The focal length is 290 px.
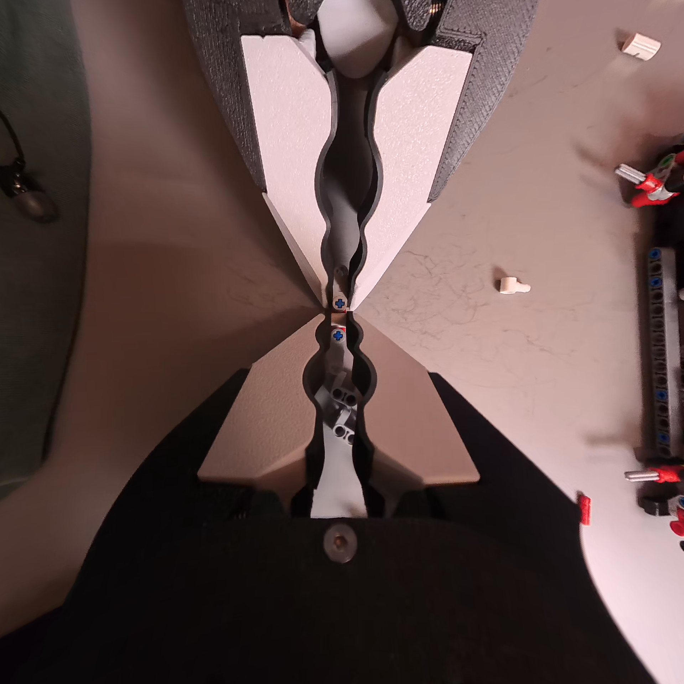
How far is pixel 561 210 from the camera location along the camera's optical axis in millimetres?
169

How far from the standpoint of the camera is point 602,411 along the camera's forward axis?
16.9 centimetres

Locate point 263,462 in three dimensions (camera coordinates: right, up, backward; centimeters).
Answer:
(-1.8, -2.8, -6.7)

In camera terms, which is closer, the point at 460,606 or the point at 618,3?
the point at 460,606

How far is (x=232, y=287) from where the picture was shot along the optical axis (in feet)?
0.517

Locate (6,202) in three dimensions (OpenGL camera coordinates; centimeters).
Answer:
(-14.4, 6.0, -12.3)

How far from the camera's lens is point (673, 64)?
0.569ft

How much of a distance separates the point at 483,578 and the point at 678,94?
0.290 metres

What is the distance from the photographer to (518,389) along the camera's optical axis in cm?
16.6

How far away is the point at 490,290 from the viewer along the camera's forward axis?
16.6cm

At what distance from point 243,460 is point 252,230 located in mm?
130

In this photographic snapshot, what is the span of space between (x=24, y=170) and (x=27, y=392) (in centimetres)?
10.1

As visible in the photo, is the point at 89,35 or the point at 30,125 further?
the point at 89,35

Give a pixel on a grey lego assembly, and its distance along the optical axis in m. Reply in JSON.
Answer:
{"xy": [342, 399], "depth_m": 0.154}

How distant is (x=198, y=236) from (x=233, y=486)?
14.1cm

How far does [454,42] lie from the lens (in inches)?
3.10

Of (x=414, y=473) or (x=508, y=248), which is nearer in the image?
(x=414, y=473)

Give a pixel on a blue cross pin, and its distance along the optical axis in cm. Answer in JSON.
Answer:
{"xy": [337, 335], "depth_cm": 15.2}

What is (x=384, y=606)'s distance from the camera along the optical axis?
43mm
